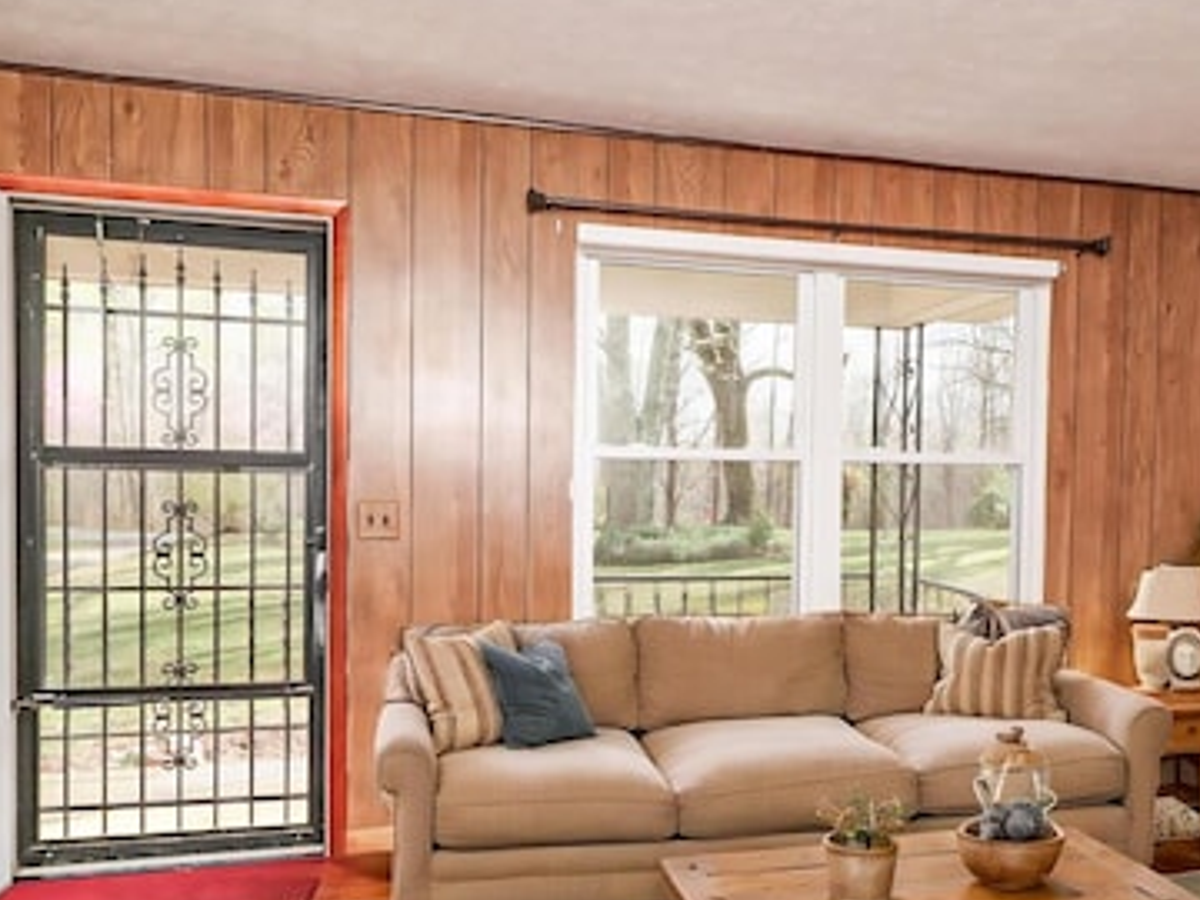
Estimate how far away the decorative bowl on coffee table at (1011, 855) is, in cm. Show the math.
Edge pixels: (957, 846), (1062, 851)
True size ~ 23.3 cm
Size in the image = sqrt((1062 - 957)**2 + (851 - 846)**2) = 105 px
Focal length ~ 1150 px
Distance = focal length * true size / size in the image = 1150 * 23.3 / 105 = 255.2 cm
